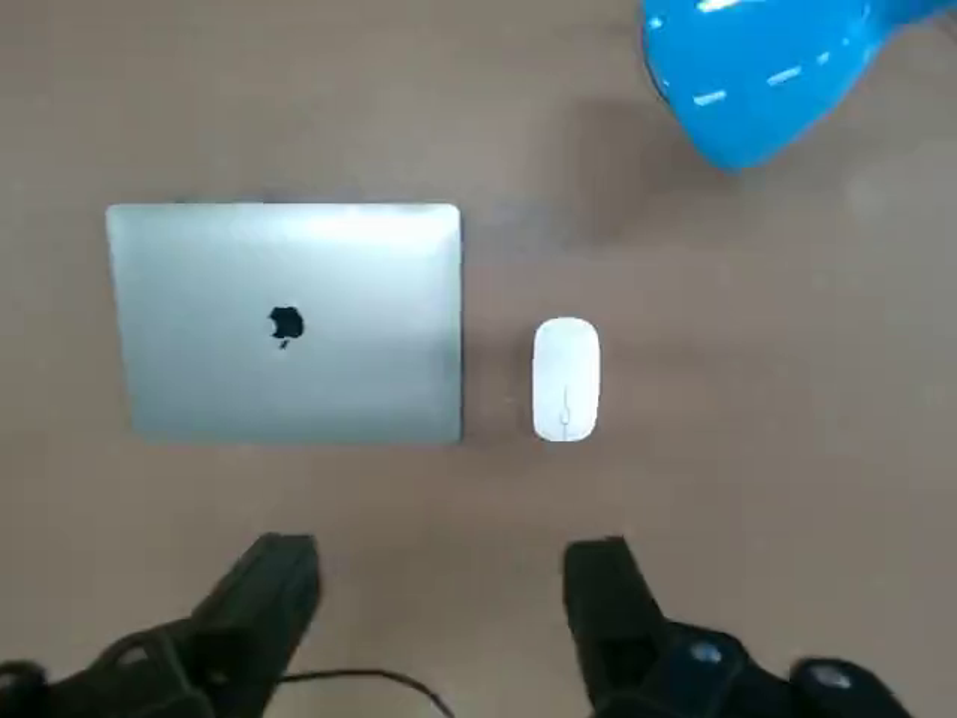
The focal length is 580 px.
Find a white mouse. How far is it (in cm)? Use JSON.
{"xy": [565, 358], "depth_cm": 50.8}
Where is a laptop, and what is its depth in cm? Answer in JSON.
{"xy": [280, 322], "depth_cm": 51.0}
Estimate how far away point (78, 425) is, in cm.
53.9
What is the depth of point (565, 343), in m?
0.51
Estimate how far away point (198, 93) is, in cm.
48.3
